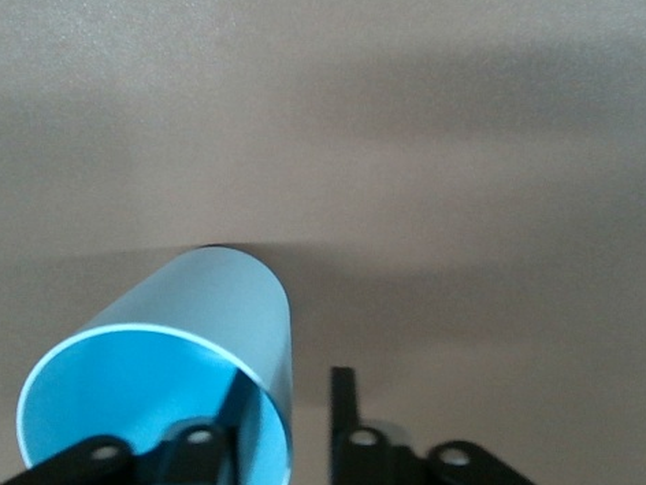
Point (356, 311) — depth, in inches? 8.8 in
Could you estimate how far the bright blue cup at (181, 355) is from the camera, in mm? 226 mm
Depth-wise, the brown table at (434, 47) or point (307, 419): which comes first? the brown table at (434, 47)
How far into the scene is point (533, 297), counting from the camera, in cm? 22.1 cm
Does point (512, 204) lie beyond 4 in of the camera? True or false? true
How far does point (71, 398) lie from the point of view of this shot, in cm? 16.5 cm
